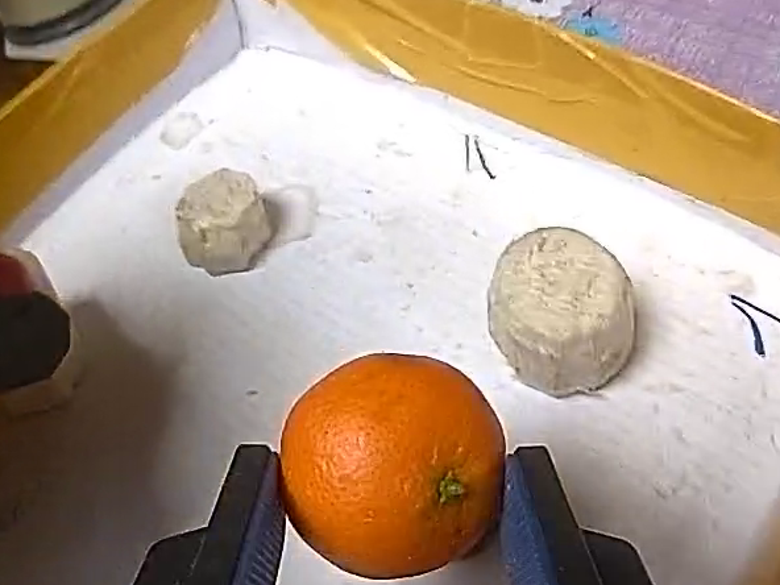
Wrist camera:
Operator: To touch the orange located at column 391, row 482 and then the beige lumps, should the gripper travel to the left or right?
Robot: right
Operator: To push the orange located at column 391, row 482 toward the beige lumps, should I put my hand on the right or left side of the orange located at column 391, row 482, as seen from the camera?
Robot: left
Operator: If a depth image from this camera shows near things brighter, would the beige lumps appear darker than the orange located at column 391, row 482?
Robot: yes
